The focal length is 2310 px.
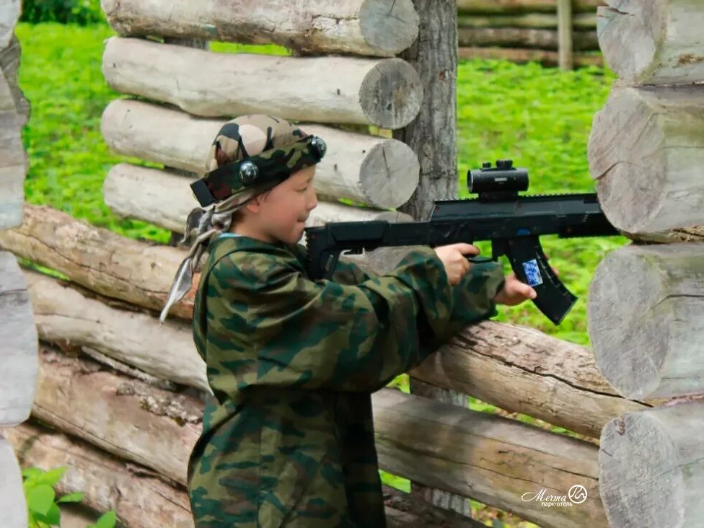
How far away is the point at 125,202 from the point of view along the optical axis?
1264cm

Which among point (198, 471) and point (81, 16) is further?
point (81, 16)

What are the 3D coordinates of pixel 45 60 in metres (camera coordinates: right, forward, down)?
(-4.27, 32.30, -2.84)

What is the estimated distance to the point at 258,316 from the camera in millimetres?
6861

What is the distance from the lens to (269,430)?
7.14 metres

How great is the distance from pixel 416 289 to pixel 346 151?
1.86m

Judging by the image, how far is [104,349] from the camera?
1203cm

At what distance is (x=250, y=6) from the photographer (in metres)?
9.90

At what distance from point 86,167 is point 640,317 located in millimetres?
17179

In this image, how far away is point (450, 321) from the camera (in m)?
7.57

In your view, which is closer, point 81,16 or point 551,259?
point 551,259

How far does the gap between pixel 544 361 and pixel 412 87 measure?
5.21ft

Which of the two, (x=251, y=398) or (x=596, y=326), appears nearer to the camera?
(x=596, y=326)

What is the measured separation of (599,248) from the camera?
16.5 m

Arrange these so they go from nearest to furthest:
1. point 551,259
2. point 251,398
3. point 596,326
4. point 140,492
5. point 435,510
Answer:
1. point 596,326
2. point 251,398
3. point 435,510
4. point 140,492
5. point 551,259

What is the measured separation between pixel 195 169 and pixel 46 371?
172 cm

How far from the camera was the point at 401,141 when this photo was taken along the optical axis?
9179 millimetres

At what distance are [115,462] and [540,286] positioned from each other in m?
4.67

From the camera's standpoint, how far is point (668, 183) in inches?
216

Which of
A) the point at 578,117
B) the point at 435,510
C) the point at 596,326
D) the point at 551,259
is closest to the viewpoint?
the point at 596,326

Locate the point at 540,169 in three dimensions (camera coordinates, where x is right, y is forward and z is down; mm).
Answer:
(1634, 20040, -816)

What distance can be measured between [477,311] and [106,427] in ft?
13.7

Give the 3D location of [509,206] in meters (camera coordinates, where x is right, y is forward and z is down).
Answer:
(0.50, 7.29, -0.18)
